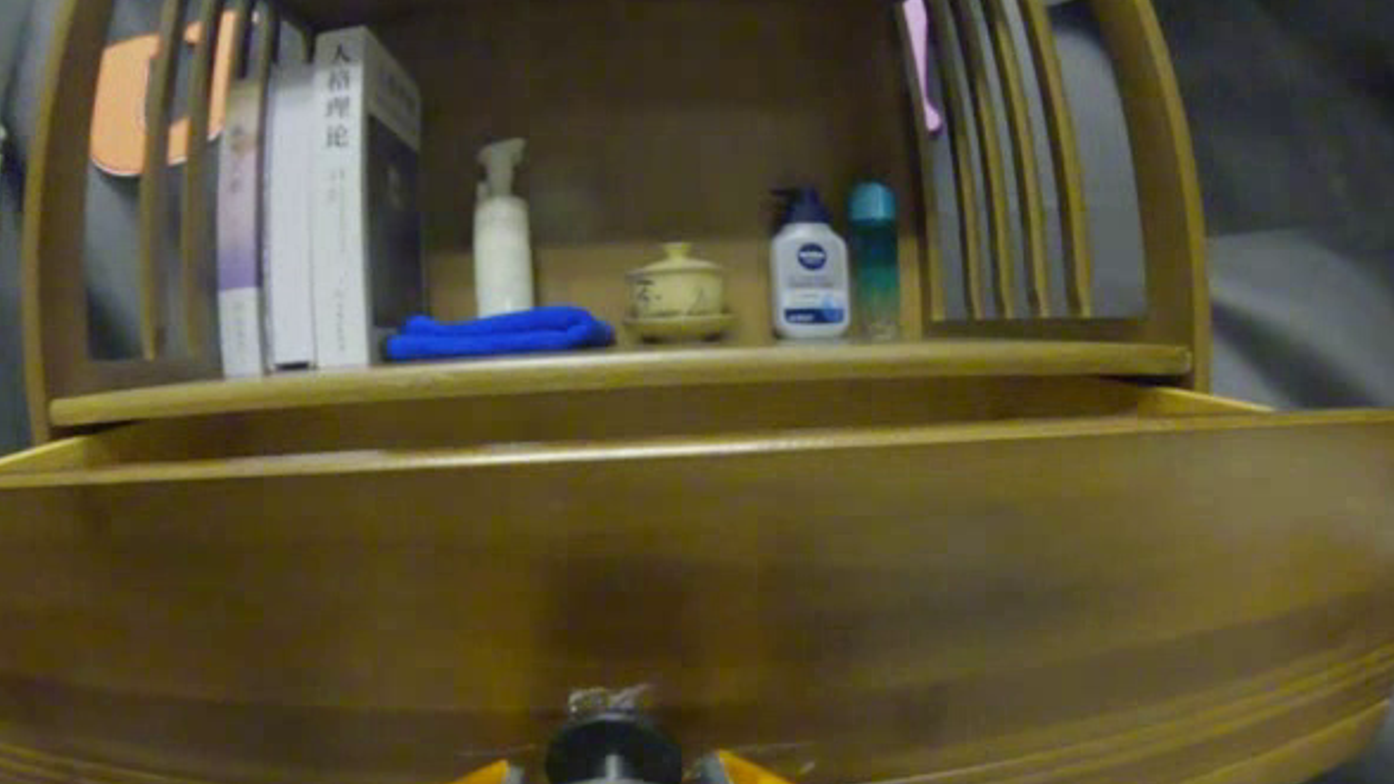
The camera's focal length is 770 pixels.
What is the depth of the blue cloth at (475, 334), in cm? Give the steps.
Actual size ≈ 14.0 cm
Opposite edges: (389, 341), (604, 325)
Size in the image = √((604 − 389)² + (341 − 325)²) = 216 px
Distance = focal length × actual size ÷ size in the image = 770 × 14.0 ÷ 216 = 49.9 cm
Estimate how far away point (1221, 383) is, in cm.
72.7
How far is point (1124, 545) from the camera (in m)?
0.13
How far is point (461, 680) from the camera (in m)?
0.13
